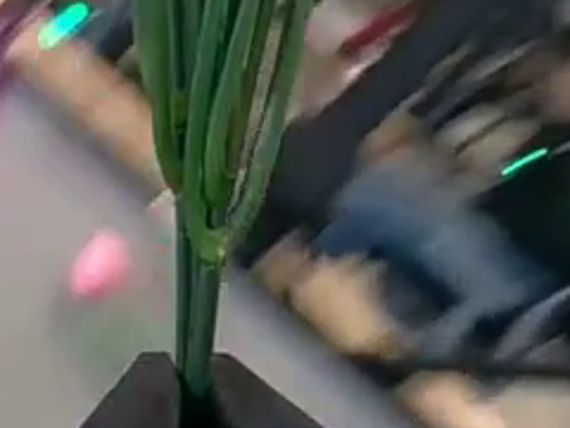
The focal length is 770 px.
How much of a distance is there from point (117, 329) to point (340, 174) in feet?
0.755

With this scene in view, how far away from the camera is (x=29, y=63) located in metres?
0.741

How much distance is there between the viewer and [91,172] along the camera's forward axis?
2.200 ft

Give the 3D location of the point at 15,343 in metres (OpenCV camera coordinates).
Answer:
(-0.169, 0.081, 0.460)

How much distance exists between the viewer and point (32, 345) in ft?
1.537

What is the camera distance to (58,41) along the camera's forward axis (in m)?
0.819

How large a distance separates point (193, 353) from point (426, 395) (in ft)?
2.376

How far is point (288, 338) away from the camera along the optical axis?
2.253 ft

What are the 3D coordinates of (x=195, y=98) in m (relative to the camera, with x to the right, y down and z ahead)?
(-0.011, -0.014, 0.093)

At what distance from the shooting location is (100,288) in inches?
21.98

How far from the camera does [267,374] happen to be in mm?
623

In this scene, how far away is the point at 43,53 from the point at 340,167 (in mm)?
342

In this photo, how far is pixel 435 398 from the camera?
0.806 m

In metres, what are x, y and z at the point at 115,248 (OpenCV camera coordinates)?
(-0.136, 0.027, 0.603)

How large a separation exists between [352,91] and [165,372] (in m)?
0.573

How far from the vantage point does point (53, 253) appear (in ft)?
1.810
